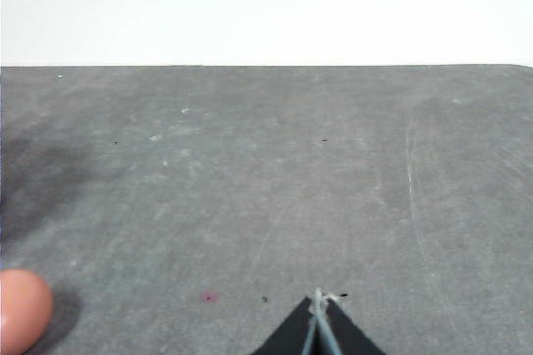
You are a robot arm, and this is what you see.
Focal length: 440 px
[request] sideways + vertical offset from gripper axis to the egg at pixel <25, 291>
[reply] 0.164m left; 0.053m down
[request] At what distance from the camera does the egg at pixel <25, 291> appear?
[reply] 0.246m
